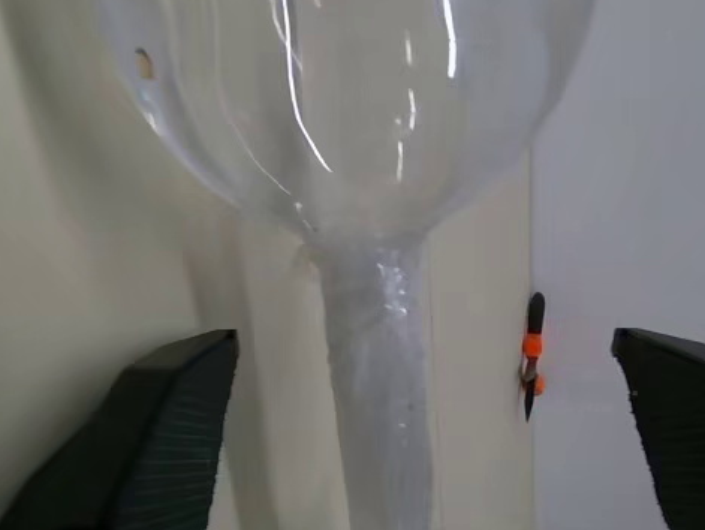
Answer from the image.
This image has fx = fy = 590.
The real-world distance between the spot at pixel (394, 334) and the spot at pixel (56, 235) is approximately 5 cm.
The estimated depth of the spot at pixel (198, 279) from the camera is 11 cm.
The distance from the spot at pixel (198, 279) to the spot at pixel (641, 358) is 8 cm.
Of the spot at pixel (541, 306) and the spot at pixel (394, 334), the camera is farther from the spot at pixel (541, 306).
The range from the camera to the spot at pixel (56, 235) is 8 cm.
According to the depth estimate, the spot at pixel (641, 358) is 9 cm from the camera.
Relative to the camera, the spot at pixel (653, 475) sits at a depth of 9 cm.
